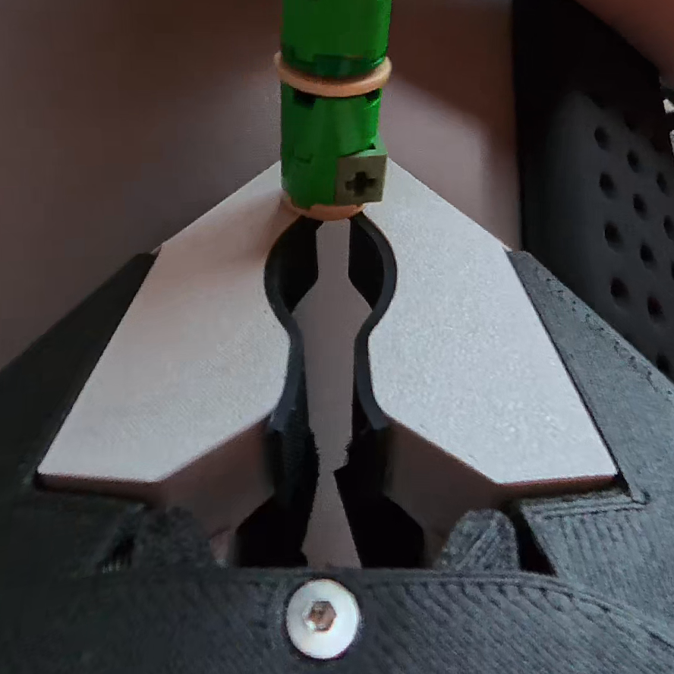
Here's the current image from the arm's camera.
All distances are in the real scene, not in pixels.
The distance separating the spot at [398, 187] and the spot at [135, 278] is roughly 48 millimetres.
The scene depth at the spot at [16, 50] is 120 millimetres.
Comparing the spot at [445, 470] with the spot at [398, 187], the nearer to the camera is the spot at [445, 470].
